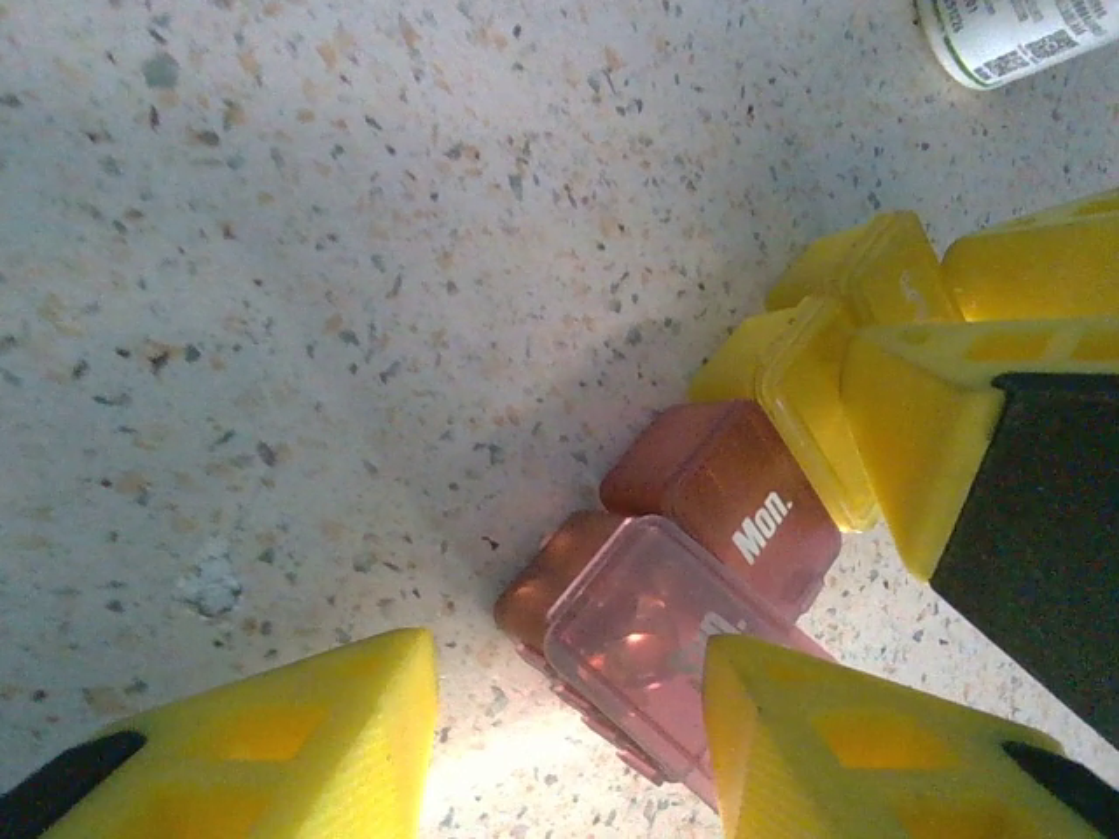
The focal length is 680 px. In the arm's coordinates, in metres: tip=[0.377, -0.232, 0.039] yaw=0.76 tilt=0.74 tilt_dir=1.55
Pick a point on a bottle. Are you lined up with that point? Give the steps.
Bottle: at (988, 42)
Where the gripper would land if lowered straight down: (551, 659)
Error right in the picture ≈ 0.129 m
Error up in the picture ≈ 0.131 m
Picture right, in the arm's axes = (cos(yaw), sin(yaw)) = (cos(0.76), sin(0.76)) = (0.725, 0.689)
Picture up, in the arm's axes = (-sin(yaw), cos(yaw)) = (-0.689, 0.725)
Move = error right × picture right + error up × picture up = 0.129 × (0.725, 0.689) + 0.131 × (-0.689, 0.725) = (0.003, 0.184) m
Goal = tip + move = (0.377, -0.232) + (0.003, 0.184) = (0.380, -0.048) m
Length of the move = √(0.003² + 0.184²) = 0.184 m
Lined up (within 0.02 m)? 0.184 ≥ 0.02, so no
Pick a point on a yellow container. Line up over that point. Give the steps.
Yellow container: at (880, 266)
Where the gripper would land if lowered straight down: (551, 659)
Error right in the picture ≈ 0.070 m
Error up in the picture ≈ 0.065 m
Picture right, in the arm's axes = (cos(yaw), sin(yaw)) = (cos(0.76), sin(0.76)) = (0.725, 0.689)
Picture up, in the arm's axes = (-sin(yaw), cos(yaw)) = (-0.689, 0.725)
Move = error right × picture right + error up × picture up = 0.070 × (0.725, 0.689) + 0.065 × (-0.689, 0.725) = (0.006, 0.095) m
Goal = tip + move = (0.377, -0.232) + (0.006, 0.095) = (0.383, -0.137) m
Length of the move = √(0.006² + 0.095²) = 0.095 m
Lined up before the move (within 0.02 m)? 0.095 ≥ 0.02, so no
